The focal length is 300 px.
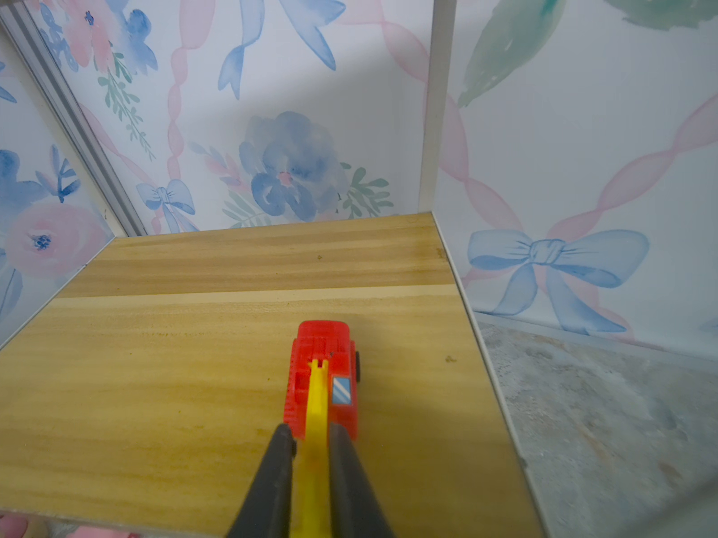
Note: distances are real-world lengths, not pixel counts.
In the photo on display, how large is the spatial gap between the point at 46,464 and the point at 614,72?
1.361 feet

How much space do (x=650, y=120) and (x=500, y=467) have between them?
0.28m

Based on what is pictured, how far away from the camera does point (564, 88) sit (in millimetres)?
269

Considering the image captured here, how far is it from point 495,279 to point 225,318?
0.32 meters

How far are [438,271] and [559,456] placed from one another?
0.635 feet

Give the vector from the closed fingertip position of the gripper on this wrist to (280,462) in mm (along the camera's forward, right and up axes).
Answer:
(-20, -3, 5)

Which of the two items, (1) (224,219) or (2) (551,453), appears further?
(1) (224,219)

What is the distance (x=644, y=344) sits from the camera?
0.35 metres

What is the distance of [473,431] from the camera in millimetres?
127

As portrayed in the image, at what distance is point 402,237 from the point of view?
0.23 meters

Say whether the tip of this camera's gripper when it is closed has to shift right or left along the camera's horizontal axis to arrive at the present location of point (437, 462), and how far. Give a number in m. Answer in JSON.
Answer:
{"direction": "right", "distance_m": 0.045}

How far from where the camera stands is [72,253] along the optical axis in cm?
47.9

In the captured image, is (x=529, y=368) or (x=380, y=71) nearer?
(x=380, y=71)

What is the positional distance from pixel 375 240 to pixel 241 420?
0.467 ft

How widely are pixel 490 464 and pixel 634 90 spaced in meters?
0.28

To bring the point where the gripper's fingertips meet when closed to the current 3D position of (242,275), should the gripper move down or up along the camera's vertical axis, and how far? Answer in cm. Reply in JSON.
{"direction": "up", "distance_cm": 4.6}

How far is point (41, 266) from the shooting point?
17.21 inches

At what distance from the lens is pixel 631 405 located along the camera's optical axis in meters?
0.30

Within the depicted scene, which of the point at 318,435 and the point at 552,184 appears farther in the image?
the point at 552,184

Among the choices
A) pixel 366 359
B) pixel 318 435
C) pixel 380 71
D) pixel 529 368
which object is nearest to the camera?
pixel 318 435

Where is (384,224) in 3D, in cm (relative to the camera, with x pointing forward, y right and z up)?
(24.0, 1.7, 3.2)

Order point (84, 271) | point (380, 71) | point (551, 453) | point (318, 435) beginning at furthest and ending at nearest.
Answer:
point (380, 71) > point (551, 453) > point (84, 271) > point (318, 435)

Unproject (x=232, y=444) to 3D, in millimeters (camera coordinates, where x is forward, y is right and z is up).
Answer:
(121, -54, -70)

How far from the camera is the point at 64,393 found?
5.46 inches

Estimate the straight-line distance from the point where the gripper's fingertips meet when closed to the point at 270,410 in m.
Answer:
0.05

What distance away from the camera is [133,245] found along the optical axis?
0.799ft

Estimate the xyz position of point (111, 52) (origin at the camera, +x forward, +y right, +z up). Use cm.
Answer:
(36.4, -34.0, 28.1)
